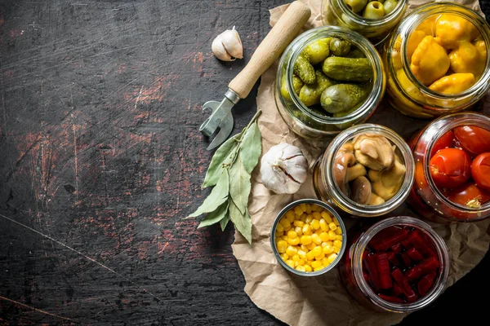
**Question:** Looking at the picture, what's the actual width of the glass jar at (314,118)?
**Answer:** roughly 96 mm

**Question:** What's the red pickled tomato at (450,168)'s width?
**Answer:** roughly 38 mm

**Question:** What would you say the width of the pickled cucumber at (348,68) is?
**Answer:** roughly 20 mm

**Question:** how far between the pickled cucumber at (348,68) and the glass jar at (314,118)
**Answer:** roughly 54 mm

